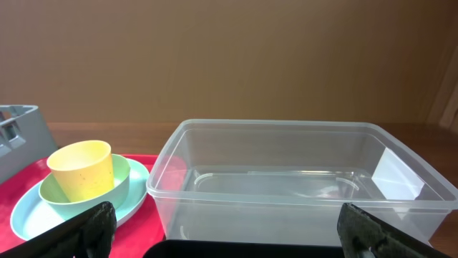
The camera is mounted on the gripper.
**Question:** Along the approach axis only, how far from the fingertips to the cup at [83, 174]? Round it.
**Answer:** The cup at [83, 174] is 17 cm ahead.

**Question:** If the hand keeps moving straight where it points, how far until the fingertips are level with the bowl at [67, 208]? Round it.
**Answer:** 15 cm from the fingertips.

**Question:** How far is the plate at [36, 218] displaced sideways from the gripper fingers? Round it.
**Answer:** Approximately 27 cm to the left.

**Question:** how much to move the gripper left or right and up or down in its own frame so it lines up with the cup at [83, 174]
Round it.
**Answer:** The sideways and vertical offset from the gripper's axis to the cup at [83, 174] is 18 cm to the left and 10 cm down.

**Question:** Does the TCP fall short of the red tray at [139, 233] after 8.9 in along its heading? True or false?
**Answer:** false

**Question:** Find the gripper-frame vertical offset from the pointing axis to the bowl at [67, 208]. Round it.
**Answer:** The up/down offset of the bowl at [67, 208] from the tool axis, in the gripper frame, is 14 cm down.

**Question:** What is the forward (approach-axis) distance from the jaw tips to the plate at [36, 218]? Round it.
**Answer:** Roughly 17 cm.

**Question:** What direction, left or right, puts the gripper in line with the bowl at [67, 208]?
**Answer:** Left for the bowl at [67, 208].

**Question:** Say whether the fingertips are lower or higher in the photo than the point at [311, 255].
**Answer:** In the photo, the fingertips appear higher than the point at [311, 255].

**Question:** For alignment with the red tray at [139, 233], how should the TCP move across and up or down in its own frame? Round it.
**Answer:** Shift 12 cm to the left and 18 cm down.

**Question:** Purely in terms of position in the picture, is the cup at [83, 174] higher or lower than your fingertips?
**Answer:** In the picture, the cup at [83, 174] appears higher than the fingertips.

